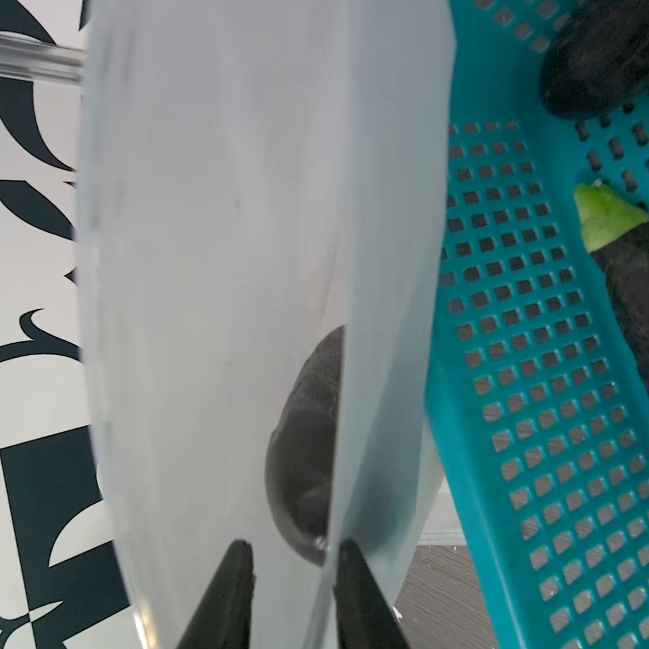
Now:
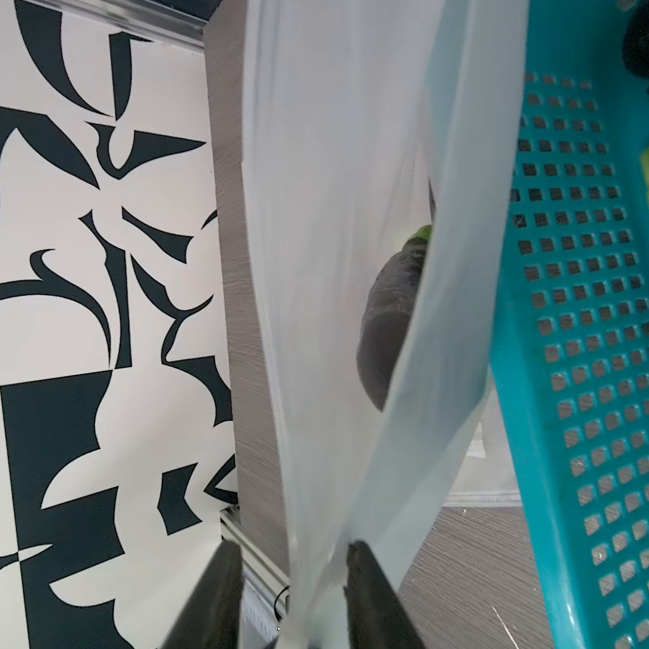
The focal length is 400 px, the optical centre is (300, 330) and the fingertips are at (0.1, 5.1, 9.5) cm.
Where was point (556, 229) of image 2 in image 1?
[489, 281]
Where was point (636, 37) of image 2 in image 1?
[549, 82]
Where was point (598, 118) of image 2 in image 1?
[528, 157]
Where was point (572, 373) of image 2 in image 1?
[516, 430]
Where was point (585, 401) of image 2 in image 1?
[532, 457]
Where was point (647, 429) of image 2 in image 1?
[606, 475]
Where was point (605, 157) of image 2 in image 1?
[538, 197]
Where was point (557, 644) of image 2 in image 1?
out of view
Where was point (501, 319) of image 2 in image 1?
[434, 386]
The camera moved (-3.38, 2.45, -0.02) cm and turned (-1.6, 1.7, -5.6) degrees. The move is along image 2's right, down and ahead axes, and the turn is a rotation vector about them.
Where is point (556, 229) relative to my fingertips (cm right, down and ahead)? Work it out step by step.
Match in image 1: (489, 281)
Lens distortion: small
Corrected for the turn = (489, 281) rotated by (1.6, -1.7, 5.6) degrees = (480, 288)
Parallax in x = 480 - 556 = -76 px
Pixels from centre = 480 - 300 = 180 px
Depth = (focal length * move right - pixels from centre * move ahead) / parallax = (400 * (-3.38) - 180 * (-0.02)) / (-76) = (-1352 - (-3.6)) / (-76) = -1348.4 / (-76) = 17.7 cm
Right of the camera: about 11.3 cm
Down from the camera: about -4.2 cm
From the fingertips = (right, down, depth) - fingertips = (11.3, -4.2, 17.7) - (0.1, 5.1, 9.5) = (11.2, -9.3, 8.2) cm
Is that point where the fingertips would close? no
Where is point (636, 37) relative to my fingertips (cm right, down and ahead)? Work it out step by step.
Match in image 1: (549, 82)
Lens distortion: small
Corrected for the turn = (549, 82) rotated by (1.6, -1.7, 5.6) degrees = (560, 96)
Parallax in x = 560 - 636 = -76 px
Pixels from centre = 560 - 300 = 260 px
Depth = (focal length * move right - pixels from centre * move ahead) / parallax = (400 * (-3.38) - 260 * (-0.02)) / (-76) = (-1352 - (-5.2)) / (-76) = -1346.8 / (-76) = 17.7 cm
Right of the camera: about 15.0 cm
Down from the camera: about -12.2 cm
From the fingertips = (right, down, depth) - fingertips = (15.0, -12.2, 17.7) - (0.1, 5.1, 9.5) = (14.9, -17.3, 8.2) cm
Is that point where the fingertips would close? no
